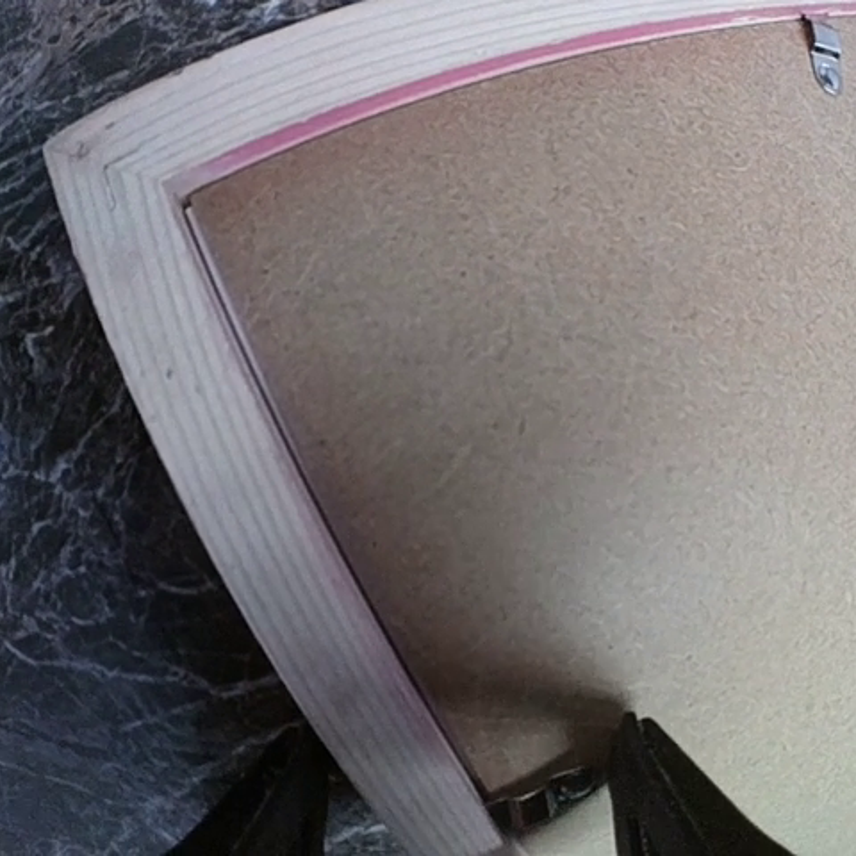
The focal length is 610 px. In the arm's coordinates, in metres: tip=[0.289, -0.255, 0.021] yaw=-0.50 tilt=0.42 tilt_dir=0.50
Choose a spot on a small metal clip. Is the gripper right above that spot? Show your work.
Small metal clip: at (824, 40)
Going straight down, the gripper lands at: (469, 754)
Error right in the image ≈ 0.078 m
Error up in the image ≈ 0.135 m
Image right, in the arm's axes = (cos(yaw), sin(yaw)) = (cos(-0.50), sin(-0.50)) = (0.878, -0.479)
Image up, in the arm's axes = (-sin(yaw), cos(yaw)) = (0.479, 0.878)
Move = error right · image right + error up · image up = 0.078 · (0.878, -0.479) + 0.135 · (0.479, 0.878) = (0.133, 0.081) m
New position = tip + move = (0.289, -0.255) + (0.133, 0.081) = (0.422, -0.174) m
Distance to move = √(0.133² + 0.081²) = 0.156 m
Lined up (within 0.02 m)? 0.156 ≥ 0.02, so no
